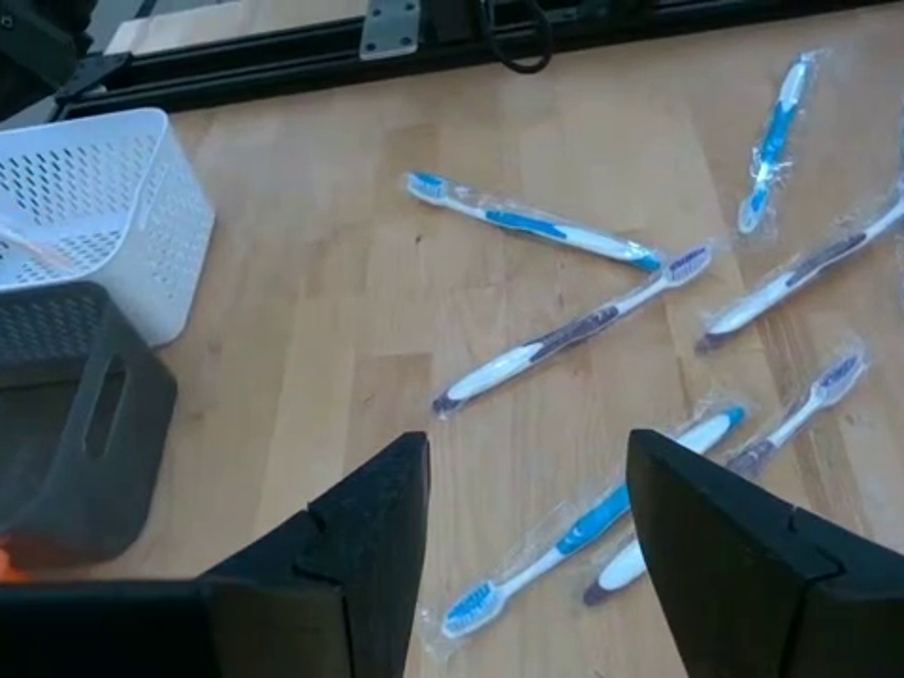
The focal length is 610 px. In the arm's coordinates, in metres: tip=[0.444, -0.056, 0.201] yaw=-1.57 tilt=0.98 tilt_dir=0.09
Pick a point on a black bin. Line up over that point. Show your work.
Black bin: at (17, 385)
Where the gripper would land: (558, 650)
Error right in the picture ≈ -0.347 m
Error up in the picture ≈ 0.170 m
Picture right, in the arm's axes = (cos(yaw), sin(yaw)) = (cos(-1.57), sin(-1.57)) = (0.001, -1.000)
Picture up, in the arm's axes = (-sin(yaw), cos(yaw)) = (1.000, 0.001)
Move = error right * picture right + error up * picture up = -0.347 * (0.001, -1.000) + 0.170 * (1.000, 0.001) = (0.170, 0.347) m
Target = tip + move = (0.444, -0.056) + (0.170, 0.347) = (0.614, 0.291) m
Distance to move = sqrt(0.170^2 + 0.347^2) = 0.386 m
Lined up already (within 0.02 m)? 0.386 >= 0.02, so no
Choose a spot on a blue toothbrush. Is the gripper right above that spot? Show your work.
Blue toothbrush: at (767, 157)
Where the gripper would land: (558, 650)
Error right in the picture ≈ 0.163 m
Error up in the picture ≈ 0.284 m
Picture right, in the arm's axes = (cos(yaw), sin(yaw)) = (cos(-1.57), sin(-1.57)) = (0.001, -1.000)
Picture up, in the arm's axes = (-sin(yaw), cos(yaw)) = (1.000, 0.001)
Move = error right * picture right + error up * picture up = 0.163 * (0.001, -1.000) + 0.284 * (1.000, 0.001) = (0.284, -0.163) m
Target = tip + move = (0.444, -0.056) + (0.284, -0.163) = (0.728, -0.219) m
Distance to move = sqrt(0.284^2 + (-0.163)^2) = 0.327 m
Lined up (within 0.02 m)? 0.327 >= 0.02, so no
